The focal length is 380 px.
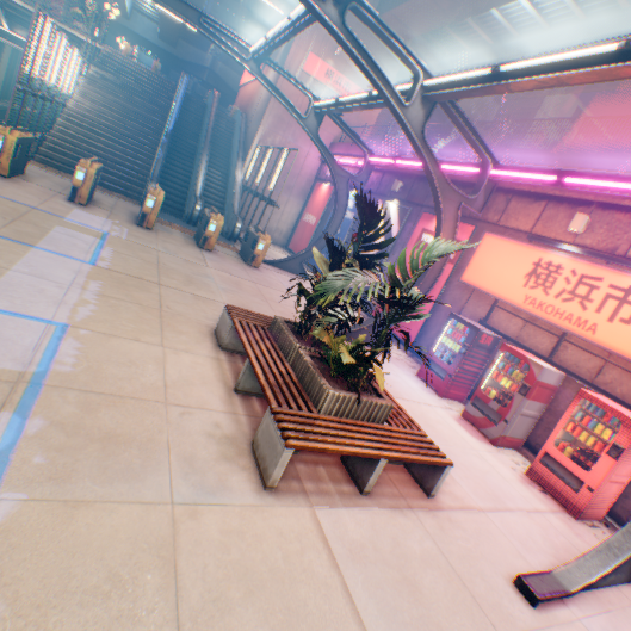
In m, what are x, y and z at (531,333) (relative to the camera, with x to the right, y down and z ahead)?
(5.37, 0.43, 9.35)

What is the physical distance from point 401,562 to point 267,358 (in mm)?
3051

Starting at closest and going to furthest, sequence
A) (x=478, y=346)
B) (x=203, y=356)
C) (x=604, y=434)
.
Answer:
(x=203, y=356) → (x=604, y=434) → (x=478, y=346)

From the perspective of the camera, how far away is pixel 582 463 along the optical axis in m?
6.97

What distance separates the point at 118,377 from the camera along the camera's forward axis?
4.86 meters

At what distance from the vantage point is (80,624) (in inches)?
96.8

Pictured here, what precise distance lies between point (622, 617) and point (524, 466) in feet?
10.8

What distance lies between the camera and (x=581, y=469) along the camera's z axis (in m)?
6.85

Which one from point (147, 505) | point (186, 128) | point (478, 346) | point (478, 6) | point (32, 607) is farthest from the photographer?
point (186, 128)

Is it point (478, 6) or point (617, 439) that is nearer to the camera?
point (617, 439)

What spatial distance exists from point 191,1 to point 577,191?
33.8 metres

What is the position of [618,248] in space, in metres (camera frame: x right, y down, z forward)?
(6.64, -1.47, 8.12)

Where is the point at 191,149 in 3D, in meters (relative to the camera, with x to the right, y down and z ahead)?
(-6.99, -9.41, 21.44)

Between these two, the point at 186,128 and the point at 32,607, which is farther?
the point at 186,128

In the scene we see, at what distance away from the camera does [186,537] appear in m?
3.29

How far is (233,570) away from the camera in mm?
3193

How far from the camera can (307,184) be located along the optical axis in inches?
927

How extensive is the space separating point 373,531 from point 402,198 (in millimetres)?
13405

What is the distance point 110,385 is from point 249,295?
648cm

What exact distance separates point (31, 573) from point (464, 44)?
2748cm

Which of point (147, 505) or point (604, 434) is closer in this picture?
point (147, 505)

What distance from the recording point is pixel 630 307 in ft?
24.5

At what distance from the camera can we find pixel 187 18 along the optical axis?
40.3ft
